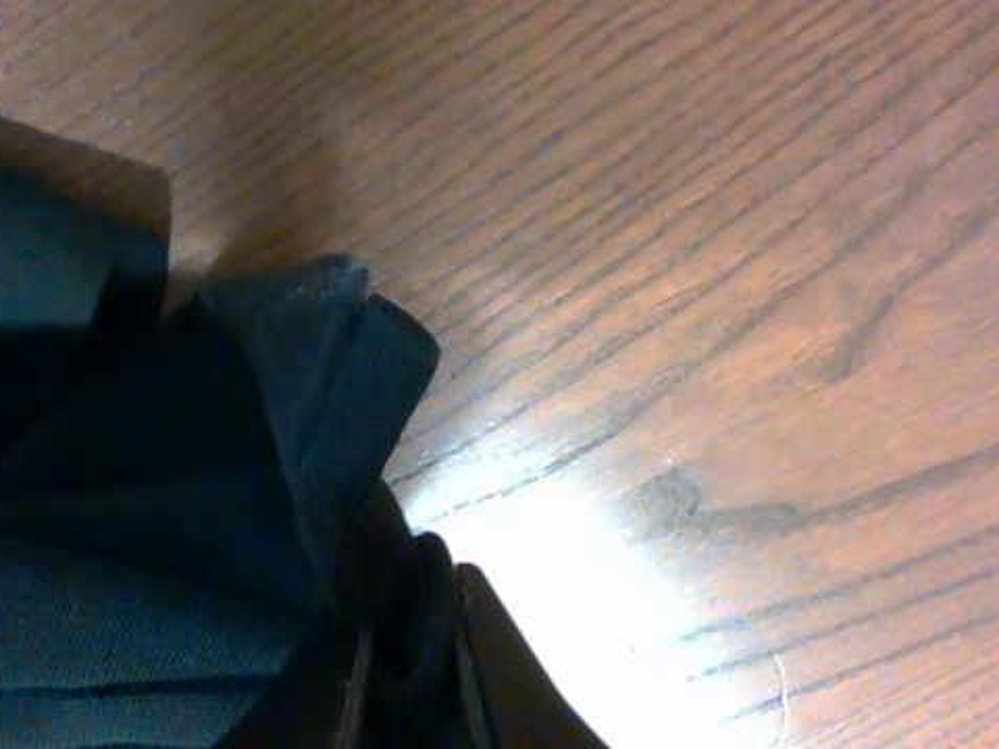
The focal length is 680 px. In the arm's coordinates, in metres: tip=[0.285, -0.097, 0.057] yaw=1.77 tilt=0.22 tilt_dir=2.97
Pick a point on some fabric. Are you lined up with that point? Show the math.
Fabric: at (65, 471)
Going straight down, the gripper lands at: (388, 452)
Error right in the picture ≈ -0.072 m
Error up in the picture ≈ 0.000 m
Picture right, in the arm's axes = (cos(yaw), sin(yaw)) = (cos(1.77), sin(1.77)) = (-0.198, 0.980)
Picture up, in the arm's axes = (-sin(yaw), cos(yaw)) = (-0.980, -0.198)
Move = error right × picture right + error up × picture up = -0.072 × (-0.198, 0.980) + 0.000 × (-0.980, -0.198) = (0.014, -0.071) m
Goal = tip + move = (0.285, -0.097) + (0.014, -0.071) = (0.299, -0.168) m
Length of the move = √(0.014² + (-0.071)²) = 0.072 m
Lined up (within 0.02 m)? 0.072 ≥ 0.02, so no
